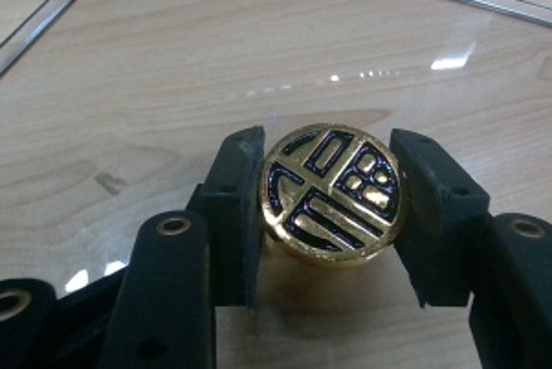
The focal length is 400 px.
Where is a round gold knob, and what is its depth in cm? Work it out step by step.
Pixel: (342, 180)
Endpoints: (320, 125), (343, 265)
Span in pixels = sqrt((343 - 320)^2 + (265 - 125)^2) = 142 px
True span: about 3.0 cm
Depth = focal length * true span / span in pixels = 400 * 3.0 / 142 = 8.5 cm
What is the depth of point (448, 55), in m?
0.155
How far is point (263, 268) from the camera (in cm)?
10.8
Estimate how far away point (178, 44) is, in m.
0.150
